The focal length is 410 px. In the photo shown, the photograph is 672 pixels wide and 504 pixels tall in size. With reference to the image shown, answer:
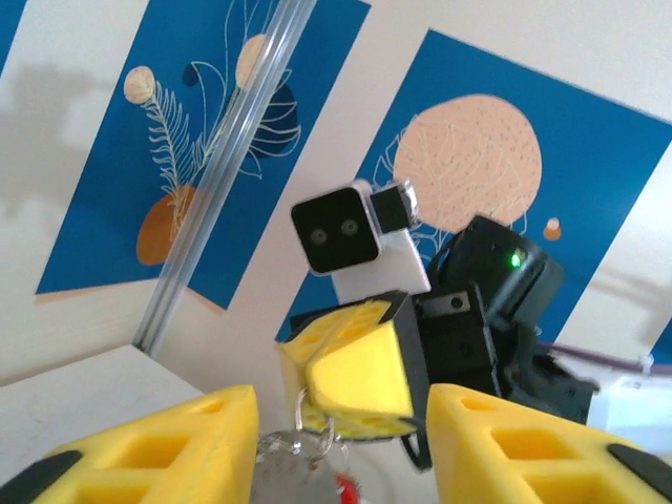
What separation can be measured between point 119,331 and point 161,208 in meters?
0.249

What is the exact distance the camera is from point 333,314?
192 millimetres

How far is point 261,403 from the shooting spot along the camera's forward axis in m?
0.780

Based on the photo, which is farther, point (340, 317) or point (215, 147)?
point (215, 147)

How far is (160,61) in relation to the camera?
0.549 metres

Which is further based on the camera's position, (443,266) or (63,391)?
(63,391)

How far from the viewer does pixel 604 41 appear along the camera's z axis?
0.639 meters

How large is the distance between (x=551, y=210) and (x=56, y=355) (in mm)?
811

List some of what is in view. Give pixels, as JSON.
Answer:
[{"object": "keyring", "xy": [281, 455]}]

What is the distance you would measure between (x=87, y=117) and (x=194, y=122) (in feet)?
0.652

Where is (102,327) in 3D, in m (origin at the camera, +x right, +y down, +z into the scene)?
(-0.401, 0.130, 0.702)

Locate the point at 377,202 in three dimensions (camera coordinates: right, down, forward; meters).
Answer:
(0.021, -0.025, 0.212)

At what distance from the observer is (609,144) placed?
0.639 metres

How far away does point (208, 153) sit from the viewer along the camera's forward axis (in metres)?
0.747

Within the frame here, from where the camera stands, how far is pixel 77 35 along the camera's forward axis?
17.05 inches

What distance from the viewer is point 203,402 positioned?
0.082 meters

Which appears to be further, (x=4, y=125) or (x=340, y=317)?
(x=4, y=125)

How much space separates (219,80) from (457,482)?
2.355 ft
